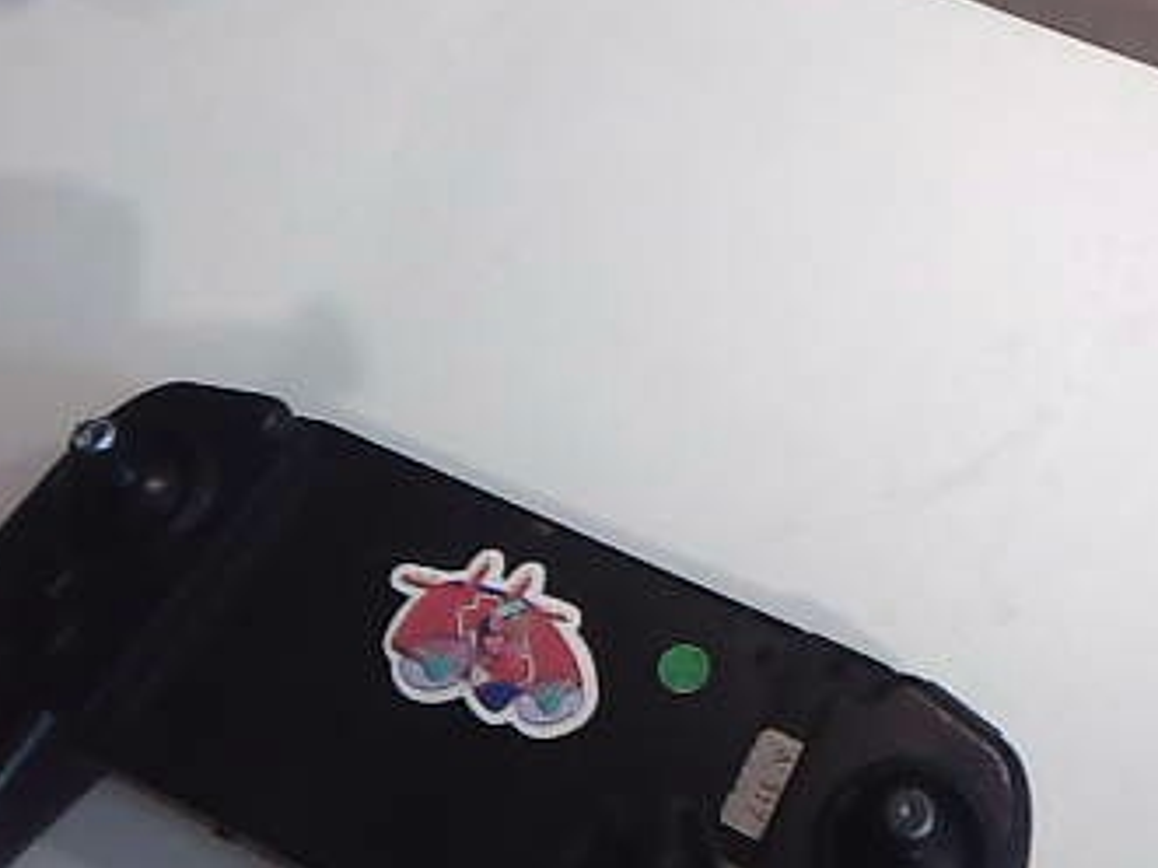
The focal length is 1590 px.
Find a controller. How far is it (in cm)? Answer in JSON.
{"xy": [418, 722], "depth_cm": 30.5}
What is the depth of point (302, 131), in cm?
42.6
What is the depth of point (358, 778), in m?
0.300
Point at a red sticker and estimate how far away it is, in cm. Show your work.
Pixel: (495, 638)
Edges: (398, 606), (598, 671)
Size in pixels = sqrt((598 - 398)^2 + (671 - 606)^2) = 210 px
True size: about 4.3 cm
Depth = focal length * true size / size in pixels = 1590 * 4.3 / 210 = 32.6 cm
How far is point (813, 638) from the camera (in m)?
0.311
